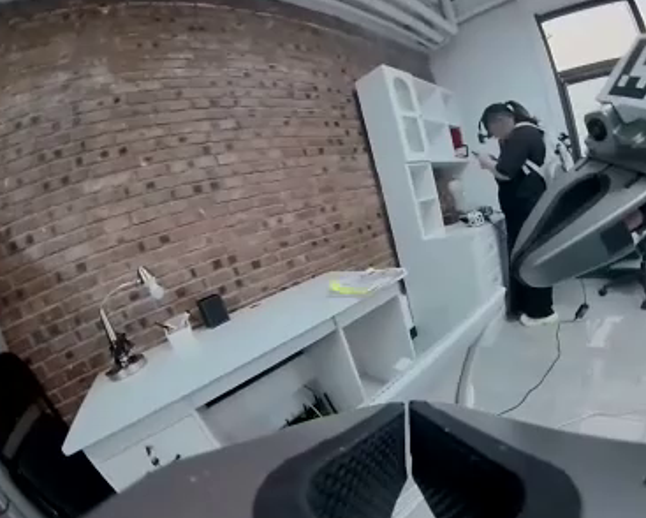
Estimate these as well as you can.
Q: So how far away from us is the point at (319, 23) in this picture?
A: 1.60 metres
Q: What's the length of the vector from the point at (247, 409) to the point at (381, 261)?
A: 1.23 metres
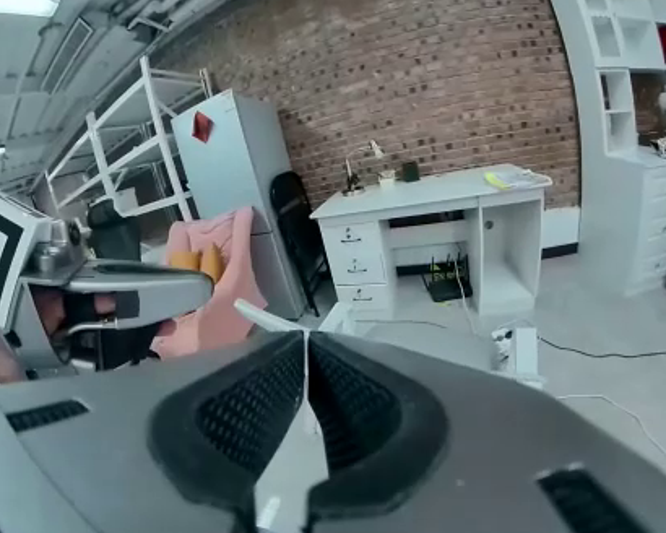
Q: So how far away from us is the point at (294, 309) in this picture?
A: 1.65 metres
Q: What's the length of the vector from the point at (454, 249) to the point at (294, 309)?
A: 1.18 metres
